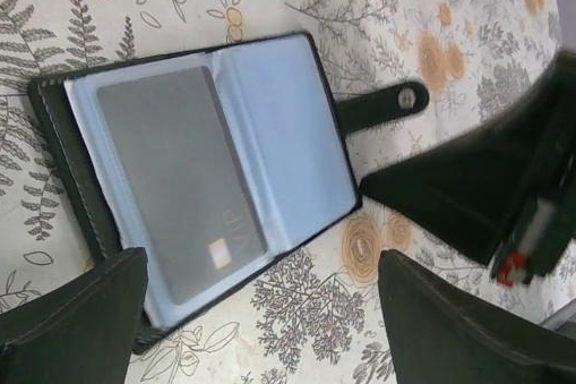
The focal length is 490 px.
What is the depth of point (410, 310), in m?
0.118
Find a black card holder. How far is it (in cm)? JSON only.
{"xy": [400, 100], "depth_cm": 27.1}
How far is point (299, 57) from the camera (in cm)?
24.7
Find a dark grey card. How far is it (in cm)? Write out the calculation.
Location: (160, 109)
Edges: (150, 77), (222, 278)
Size in the image = sqrt((222 - 150)**2 + (278 - 77)**2) = 214 px
Real size ~ 8.5 cm
Distance = focal length * real size / size in the image = 490 * 8.5 / 214 = 19.5 cm
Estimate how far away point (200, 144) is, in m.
0.201
